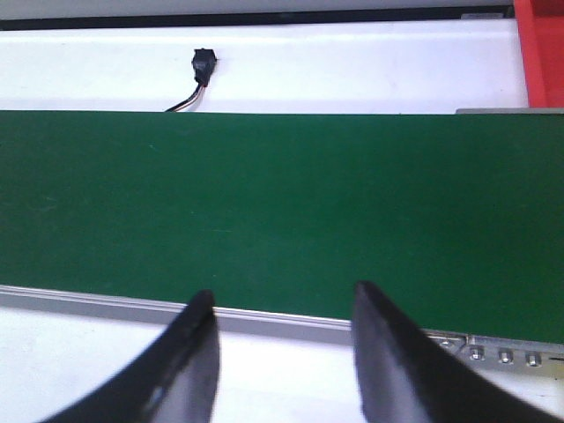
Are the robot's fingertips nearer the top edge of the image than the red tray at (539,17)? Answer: No.
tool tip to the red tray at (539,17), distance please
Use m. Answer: About 0.436 m straight-line.
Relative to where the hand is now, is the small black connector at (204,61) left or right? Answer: I'm going with left.
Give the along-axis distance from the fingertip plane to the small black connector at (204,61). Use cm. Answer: 36.7 cm forward.
